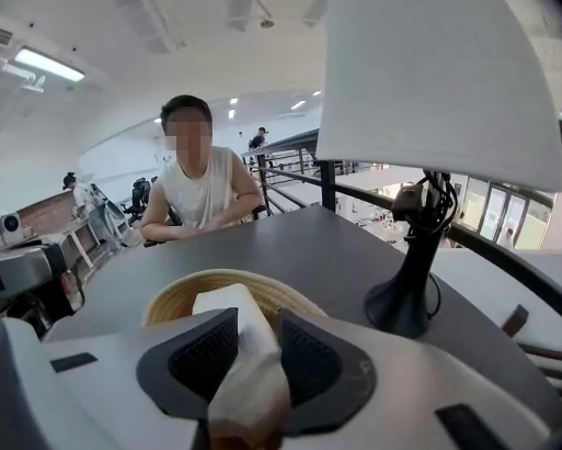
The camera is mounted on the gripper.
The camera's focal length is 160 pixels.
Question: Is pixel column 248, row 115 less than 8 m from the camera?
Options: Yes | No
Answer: Yes

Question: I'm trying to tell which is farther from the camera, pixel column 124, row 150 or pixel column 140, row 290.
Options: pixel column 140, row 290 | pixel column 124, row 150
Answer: pixel column 124, row 150

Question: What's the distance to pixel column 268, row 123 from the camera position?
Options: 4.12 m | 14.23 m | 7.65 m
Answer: 4.12 m

